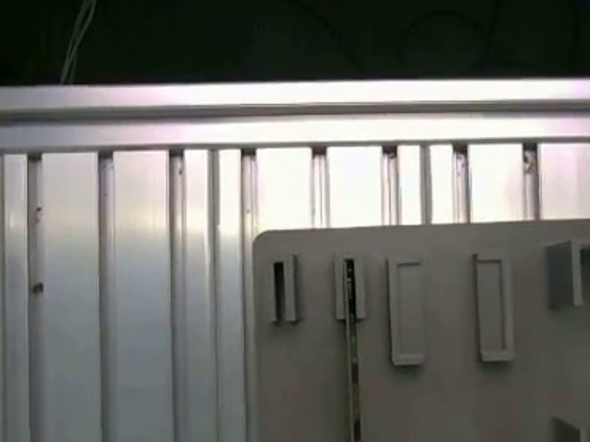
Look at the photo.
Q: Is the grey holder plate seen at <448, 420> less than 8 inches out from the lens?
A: No
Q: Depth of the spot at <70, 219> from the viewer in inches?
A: The depth is 14.5 inches.
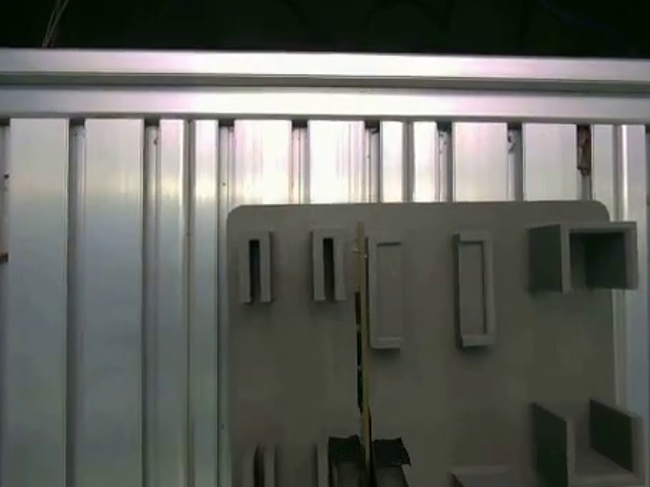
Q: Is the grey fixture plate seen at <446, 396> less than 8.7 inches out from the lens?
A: No
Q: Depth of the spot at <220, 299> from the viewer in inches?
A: The depth is 12.0 inches.
